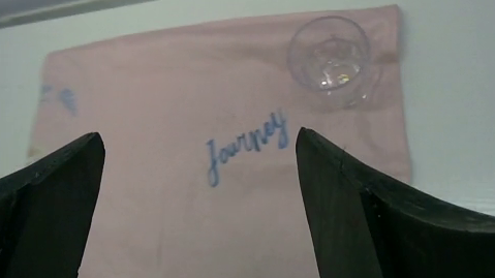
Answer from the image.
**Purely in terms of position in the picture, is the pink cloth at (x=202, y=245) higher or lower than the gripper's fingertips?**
lower

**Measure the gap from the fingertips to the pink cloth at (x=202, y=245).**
around 37.8 centimeters

